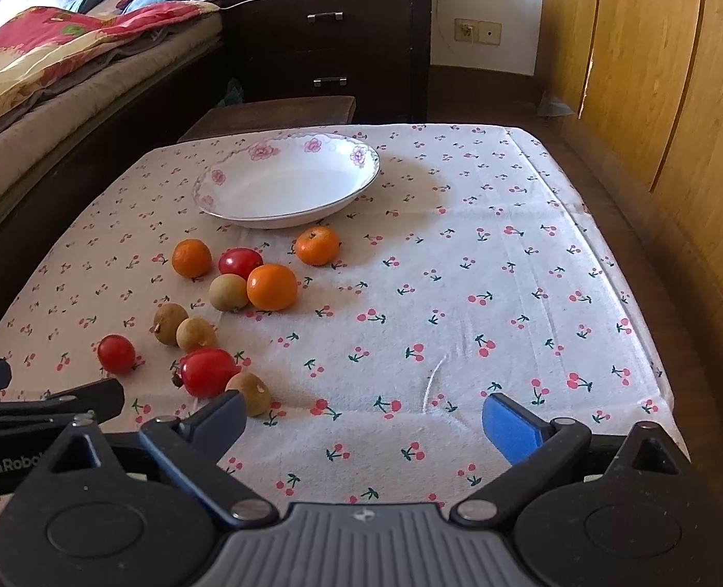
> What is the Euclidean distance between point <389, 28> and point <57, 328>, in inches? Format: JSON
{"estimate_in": 39.9}
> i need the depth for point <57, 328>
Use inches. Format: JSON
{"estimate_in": 10.5}
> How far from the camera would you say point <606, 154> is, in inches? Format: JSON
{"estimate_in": 32.5}
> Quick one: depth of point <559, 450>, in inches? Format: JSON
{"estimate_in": 2.8}
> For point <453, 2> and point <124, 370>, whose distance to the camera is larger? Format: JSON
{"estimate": "point <453, 2>"}
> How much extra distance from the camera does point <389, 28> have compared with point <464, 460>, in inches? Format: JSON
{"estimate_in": 26.3}
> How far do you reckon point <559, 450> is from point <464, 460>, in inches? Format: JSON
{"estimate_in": 5.2}
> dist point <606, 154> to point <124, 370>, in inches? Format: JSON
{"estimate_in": 43.1}
